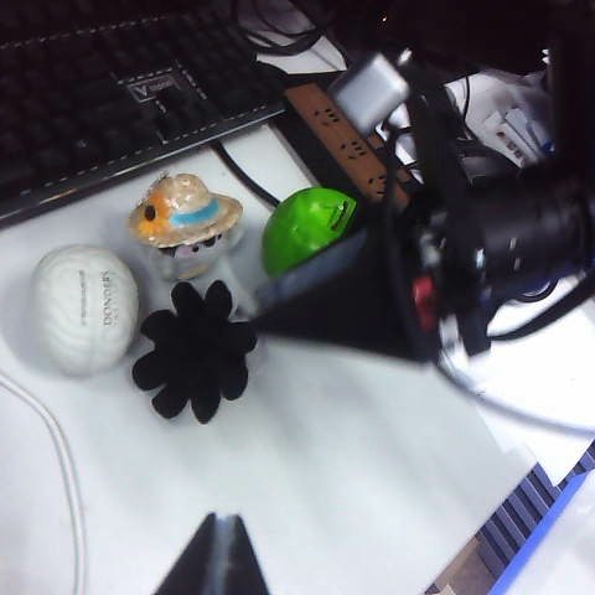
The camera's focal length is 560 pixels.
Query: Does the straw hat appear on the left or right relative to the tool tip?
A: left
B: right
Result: A
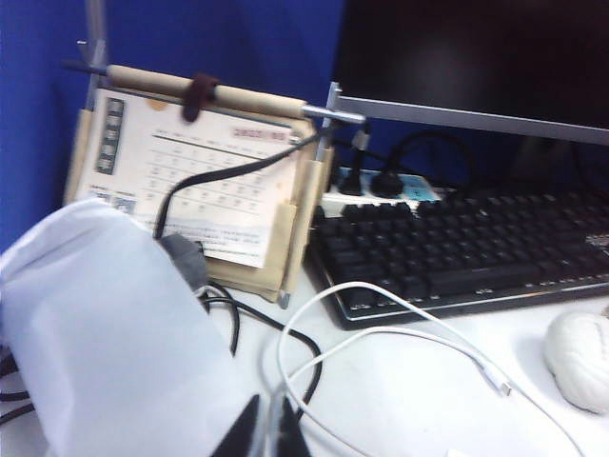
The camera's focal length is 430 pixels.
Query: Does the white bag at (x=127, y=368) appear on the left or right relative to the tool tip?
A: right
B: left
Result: B
